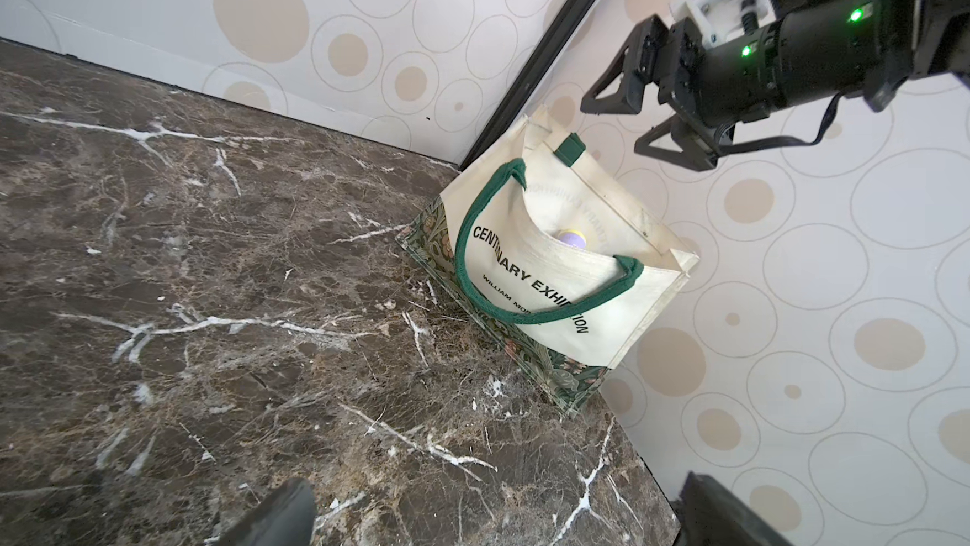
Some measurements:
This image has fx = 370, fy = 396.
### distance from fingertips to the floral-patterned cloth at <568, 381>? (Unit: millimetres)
412 millimetres

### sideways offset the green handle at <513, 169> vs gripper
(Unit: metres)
right: 0.017 metres

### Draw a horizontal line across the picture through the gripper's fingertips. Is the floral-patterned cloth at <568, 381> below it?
no

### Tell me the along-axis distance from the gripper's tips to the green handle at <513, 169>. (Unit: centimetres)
29.5 centimetres

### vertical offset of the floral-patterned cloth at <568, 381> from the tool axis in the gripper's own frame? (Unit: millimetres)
down: 236 millimetres

